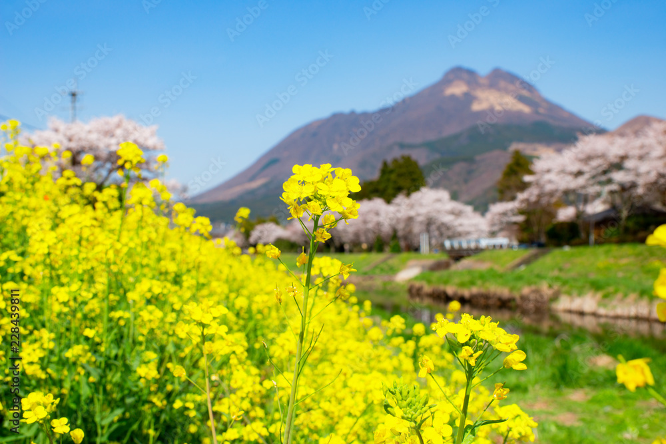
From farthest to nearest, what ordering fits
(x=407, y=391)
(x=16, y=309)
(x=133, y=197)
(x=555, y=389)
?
(x=555, y=389) → (x=133, y=197) → (x=16, y=309) → (x=407, y=391)

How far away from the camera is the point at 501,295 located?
569 inches

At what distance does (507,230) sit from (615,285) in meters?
36.5

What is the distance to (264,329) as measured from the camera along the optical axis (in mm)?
3684

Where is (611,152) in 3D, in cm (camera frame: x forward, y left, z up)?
(2502, -1690, 425)

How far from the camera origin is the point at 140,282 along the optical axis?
8.89ft

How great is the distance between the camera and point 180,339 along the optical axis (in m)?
2.54

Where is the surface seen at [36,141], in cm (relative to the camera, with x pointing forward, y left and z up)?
(1287, 926, 252)

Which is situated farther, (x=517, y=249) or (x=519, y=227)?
(x=519, y=227)

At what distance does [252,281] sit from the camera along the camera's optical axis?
15.1 feet

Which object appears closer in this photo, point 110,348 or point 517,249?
point 110,348

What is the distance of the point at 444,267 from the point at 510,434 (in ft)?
82.4

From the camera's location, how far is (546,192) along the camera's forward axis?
31.2m

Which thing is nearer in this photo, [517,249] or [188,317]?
[188,317]

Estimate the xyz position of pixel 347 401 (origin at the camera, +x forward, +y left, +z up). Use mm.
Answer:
(1821, -63, -793)

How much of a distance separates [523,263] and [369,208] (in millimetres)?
22917

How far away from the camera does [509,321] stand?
1102 cm

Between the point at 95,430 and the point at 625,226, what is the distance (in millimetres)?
28808

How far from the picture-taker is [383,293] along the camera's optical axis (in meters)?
19.7

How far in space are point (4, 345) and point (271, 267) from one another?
4063mm

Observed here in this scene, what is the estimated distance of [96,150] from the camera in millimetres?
13016

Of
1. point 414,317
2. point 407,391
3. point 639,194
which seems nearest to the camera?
point 407,391

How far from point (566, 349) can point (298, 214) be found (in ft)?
26.7
